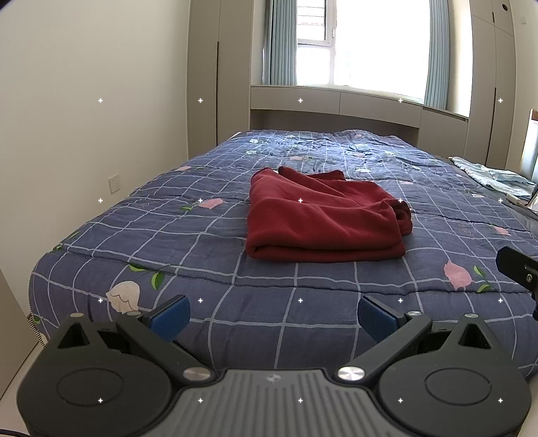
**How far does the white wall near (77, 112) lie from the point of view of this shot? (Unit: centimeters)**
roughly 94.3 cm

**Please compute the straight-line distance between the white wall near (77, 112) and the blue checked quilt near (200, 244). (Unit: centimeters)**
roughly 117.4 cm

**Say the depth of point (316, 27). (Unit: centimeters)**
roughly 211.5 cm

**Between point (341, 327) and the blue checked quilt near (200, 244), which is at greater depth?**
the blue checked quilt near (200, 244)

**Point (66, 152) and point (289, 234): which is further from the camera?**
point (66, 152)

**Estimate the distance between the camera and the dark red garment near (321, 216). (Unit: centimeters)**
roughly 32.2 cm

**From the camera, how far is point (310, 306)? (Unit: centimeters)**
roughly 24.2 cm

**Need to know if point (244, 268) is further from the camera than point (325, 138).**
no

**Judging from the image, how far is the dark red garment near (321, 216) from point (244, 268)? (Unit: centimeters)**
roughly 11.5 cm

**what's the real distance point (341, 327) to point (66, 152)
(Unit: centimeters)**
roughly 130.8 cm

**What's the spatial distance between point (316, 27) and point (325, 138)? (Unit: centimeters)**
roughly 172.3 cm

